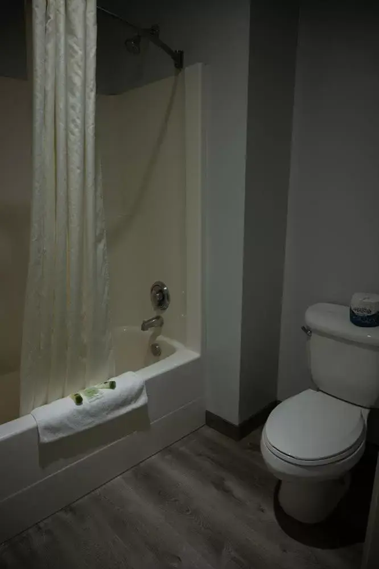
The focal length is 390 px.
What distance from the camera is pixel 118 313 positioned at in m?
2.54

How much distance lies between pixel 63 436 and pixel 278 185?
150 centimetres

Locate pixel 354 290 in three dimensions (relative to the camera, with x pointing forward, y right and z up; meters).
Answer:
(1.86, 0.79, -0.03)

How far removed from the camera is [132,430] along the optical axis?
72.1 inches

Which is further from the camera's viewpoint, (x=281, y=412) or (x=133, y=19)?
(x=133, y=19)

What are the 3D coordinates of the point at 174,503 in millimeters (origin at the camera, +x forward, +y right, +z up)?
(1686, -63, -946)

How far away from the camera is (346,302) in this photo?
6.23ft

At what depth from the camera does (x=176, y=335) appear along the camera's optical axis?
7.32 ft

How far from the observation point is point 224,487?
178 centimetres

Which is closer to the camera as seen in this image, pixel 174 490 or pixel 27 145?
pixel 174 490

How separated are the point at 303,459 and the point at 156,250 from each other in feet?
4.46

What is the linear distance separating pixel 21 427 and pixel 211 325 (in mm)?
1013

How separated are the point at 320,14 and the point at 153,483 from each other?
2.27 meters

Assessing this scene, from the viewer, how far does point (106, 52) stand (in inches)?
93.8

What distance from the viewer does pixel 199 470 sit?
1.88 metres

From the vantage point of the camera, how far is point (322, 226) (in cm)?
192

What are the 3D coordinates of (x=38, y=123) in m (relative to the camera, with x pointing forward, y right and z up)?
(1.33, -0.51, 0.55)

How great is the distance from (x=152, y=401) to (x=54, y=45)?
4.94 ft

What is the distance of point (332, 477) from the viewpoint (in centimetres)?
142

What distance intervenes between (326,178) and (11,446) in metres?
1.77
